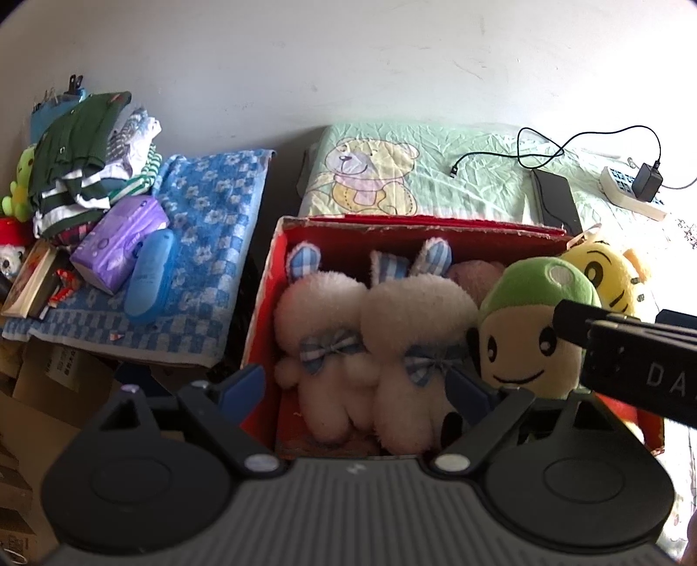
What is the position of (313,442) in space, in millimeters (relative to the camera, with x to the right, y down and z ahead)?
(-33, 110, 219)

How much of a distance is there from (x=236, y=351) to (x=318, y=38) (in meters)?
0.54

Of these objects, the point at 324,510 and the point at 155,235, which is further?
the point at 155,235

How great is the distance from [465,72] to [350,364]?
54.0 centimetres

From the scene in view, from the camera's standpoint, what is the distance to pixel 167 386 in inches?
24.35

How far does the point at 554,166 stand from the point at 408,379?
1.799ft

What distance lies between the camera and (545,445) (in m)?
0.06

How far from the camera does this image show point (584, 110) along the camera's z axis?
0.44 metres

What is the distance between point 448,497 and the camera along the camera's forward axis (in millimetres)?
49

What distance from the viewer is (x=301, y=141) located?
62.2 centimetres

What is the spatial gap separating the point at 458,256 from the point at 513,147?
43.0 centimetres

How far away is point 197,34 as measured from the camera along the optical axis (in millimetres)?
423

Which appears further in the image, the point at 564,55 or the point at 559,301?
the point at 564,55

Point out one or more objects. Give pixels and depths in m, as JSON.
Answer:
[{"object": "yellow tiger", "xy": [610, 274], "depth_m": 0.174}, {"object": "red box", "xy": [261, 313], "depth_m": 0.202}, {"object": "blue case", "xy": [150, 272], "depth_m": 0.353}, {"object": "blue towel", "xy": [209, 243], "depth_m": 0.417}, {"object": "green doll", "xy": [527, 331], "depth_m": 0.143}, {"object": "purple pack", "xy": [117, 240], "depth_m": 0.356}]

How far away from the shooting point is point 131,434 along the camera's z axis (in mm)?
59

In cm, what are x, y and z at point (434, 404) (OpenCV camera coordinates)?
(4.3, 6.5, 17.7)

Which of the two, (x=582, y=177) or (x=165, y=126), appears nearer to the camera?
(x=582, y=177)

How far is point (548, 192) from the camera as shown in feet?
1.47
